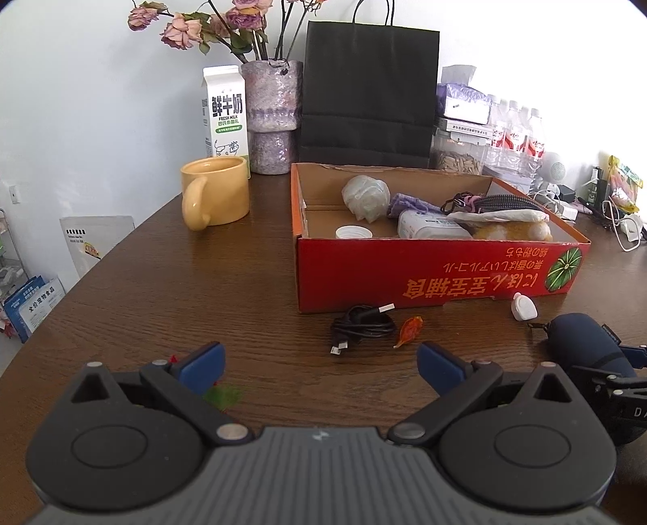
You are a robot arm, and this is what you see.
Q: Guess how far the surface at column 442, row 154 is from the lens. I need it in mm.
A: Approximately 533 mm
Q: Guess how far the surface at column 468, row 372 is from the lens. I need it in mm.
A: Approximately 91 mm
Q: Guess how far the surface at column 245, row 40 is from the lens. I need it in mm.
A: Approximately 436 mm
